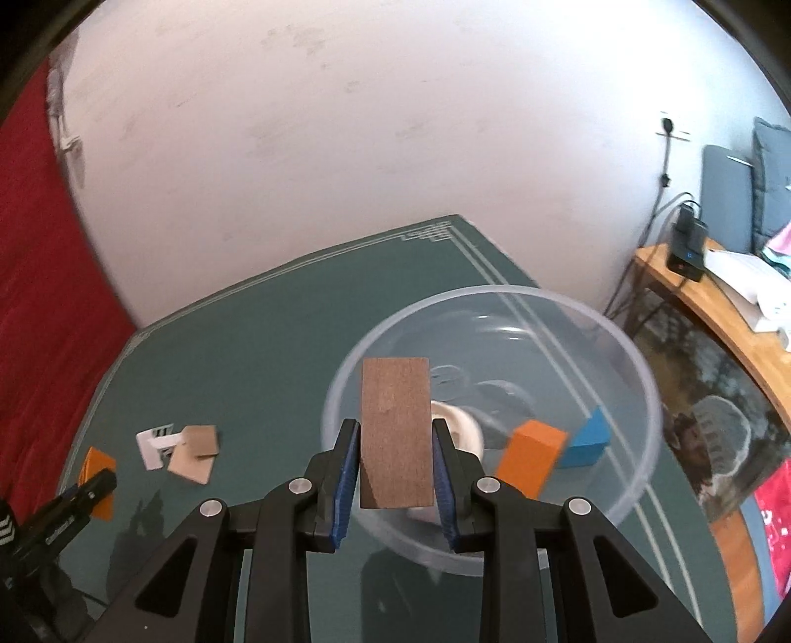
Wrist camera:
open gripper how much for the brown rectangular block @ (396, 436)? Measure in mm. 26
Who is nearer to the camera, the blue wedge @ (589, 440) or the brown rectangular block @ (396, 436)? brown rectangular block
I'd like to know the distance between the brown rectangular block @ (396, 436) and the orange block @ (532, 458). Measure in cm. 9.4
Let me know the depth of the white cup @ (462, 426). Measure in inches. 6.7
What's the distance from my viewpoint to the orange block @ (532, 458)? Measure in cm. 15.2
